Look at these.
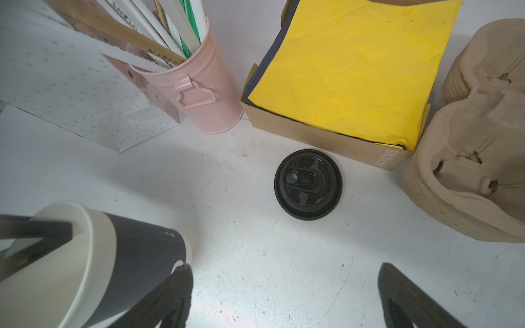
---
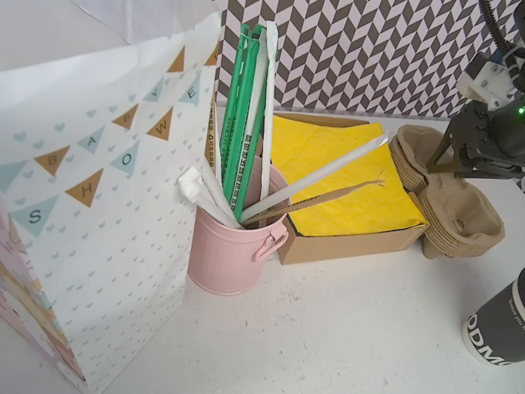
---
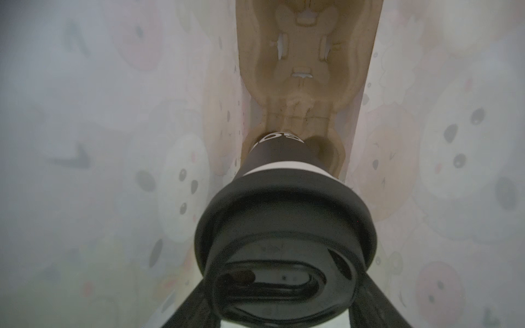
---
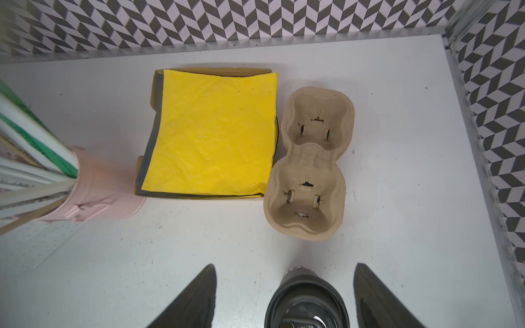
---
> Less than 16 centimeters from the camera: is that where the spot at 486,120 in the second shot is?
No.
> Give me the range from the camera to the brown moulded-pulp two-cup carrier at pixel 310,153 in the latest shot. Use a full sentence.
In camera coordinates, the brown moulded-pulp two-cup carrier at pixel 310,153 in the latest shot has a depth of 26.4 centimeters.
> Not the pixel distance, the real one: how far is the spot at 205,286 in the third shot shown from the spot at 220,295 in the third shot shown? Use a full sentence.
The real-world distance between the spot at 205,286 in the third shot shown and the spot at 220,295 in the third shot shown is approximately 0.7 centimeters.
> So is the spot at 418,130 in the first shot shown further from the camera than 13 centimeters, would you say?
Yes.
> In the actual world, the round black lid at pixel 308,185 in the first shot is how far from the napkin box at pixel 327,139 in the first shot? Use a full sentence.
As the crow flies, the round black lid at pixel 308,185 in the first shot to the napkin box at pixel 327,139 in the first shot is 5.8 centimeters.
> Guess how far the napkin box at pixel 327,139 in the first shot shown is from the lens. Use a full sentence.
Looking through the camera, the napkin box at pixel 327,139 in the first shot shown is about 22.7 centimeters away.
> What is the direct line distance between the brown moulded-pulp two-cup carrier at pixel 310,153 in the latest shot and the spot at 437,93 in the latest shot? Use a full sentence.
The actual distance between the brown moulded-pulp two-cup carrier at pixel 310,153 in the latest shot and the spot at 437,93 in the latest shot is close to 31.1 centimeters.
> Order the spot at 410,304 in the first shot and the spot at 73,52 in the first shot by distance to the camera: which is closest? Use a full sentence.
From the camera's viewpoint, the closer of the spot at 410,304 in the first shot and the spot at 73,52 in the first shot is the spot at 410,304 in the first shot.
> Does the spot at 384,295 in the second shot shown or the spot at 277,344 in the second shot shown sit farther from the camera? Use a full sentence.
Of the spot at 384,295 in the second shot shown and the spot at 277,344 in the second shot shown, the one with the larger depth is the spot at 384,295 in the second shot shown.
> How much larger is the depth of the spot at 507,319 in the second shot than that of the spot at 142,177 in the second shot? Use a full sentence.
From the viewpoint, the spot at 507,319 in the second shot is farther than the spot at 142,177 in the second shot by approximately 17.2 centimeters.
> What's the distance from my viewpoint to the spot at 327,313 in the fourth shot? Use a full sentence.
The distance between the lens and the spot at 327,313 in the fourth shot is 17.3 centimeters.
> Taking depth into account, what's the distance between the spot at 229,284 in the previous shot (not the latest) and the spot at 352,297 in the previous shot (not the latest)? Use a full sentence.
The segment joining the spot at 229,284 in the previous shot (not the latest) and the spot at 352,297 in the previous shot (not the latest) has a length of 4.9 centimeters.
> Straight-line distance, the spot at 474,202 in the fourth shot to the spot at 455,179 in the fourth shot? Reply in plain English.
Straight-line distance, the spot at 474,202 in the fourth shot to the spot at 455,179 in the fourth shot: 4.3 centimeters.
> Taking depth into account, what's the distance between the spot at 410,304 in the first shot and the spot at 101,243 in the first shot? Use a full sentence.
The direct distance between the spot at 410,304 in the first shot and the spot at 101,243 in the first shot works out to 18.3 centimeters.
